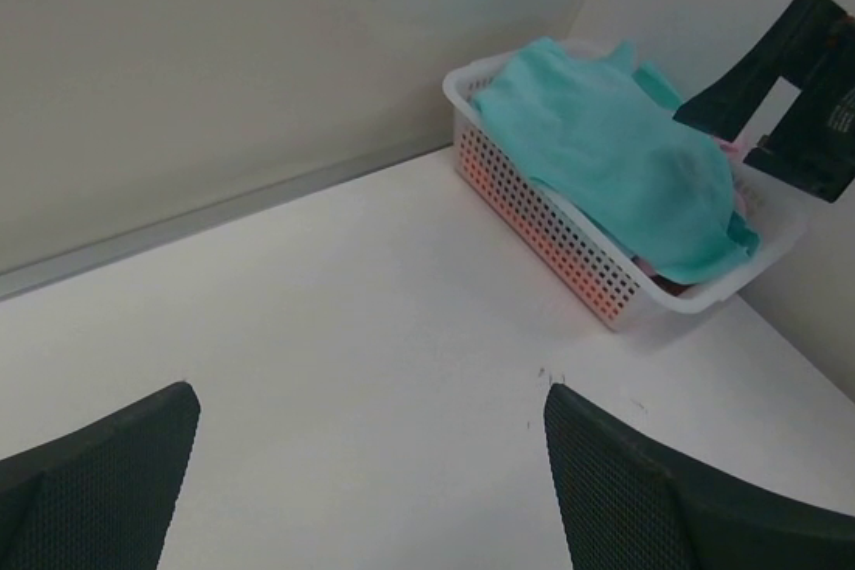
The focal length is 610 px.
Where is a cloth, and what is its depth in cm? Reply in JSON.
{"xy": [585, 128], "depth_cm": 57.4}
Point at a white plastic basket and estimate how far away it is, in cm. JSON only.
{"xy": [579, 252], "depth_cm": 58.7}
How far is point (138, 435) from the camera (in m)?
0.12
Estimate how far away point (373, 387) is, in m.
0.53
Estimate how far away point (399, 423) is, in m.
0.51
